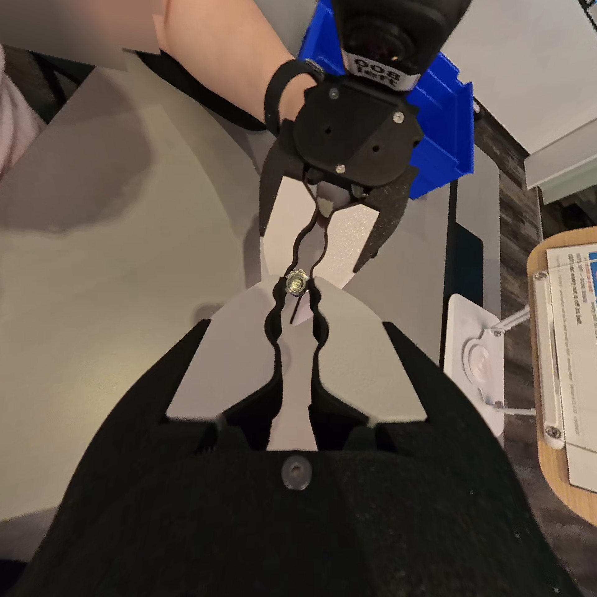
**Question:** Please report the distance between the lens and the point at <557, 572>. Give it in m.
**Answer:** 0.041 meters

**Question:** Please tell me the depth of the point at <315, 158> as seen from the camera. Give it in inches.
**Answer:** 6.0 inches

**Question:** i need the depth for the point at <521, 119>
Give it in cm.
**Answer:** 243.1 centimeters

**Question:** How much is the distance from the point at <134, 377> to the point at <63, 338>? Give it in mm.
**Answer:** 67 millimeters

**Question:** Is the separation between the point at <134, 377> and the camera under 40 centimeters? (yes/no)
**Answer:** yes

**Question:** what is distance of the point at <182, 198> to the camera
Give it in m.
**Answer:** 0.289 meters

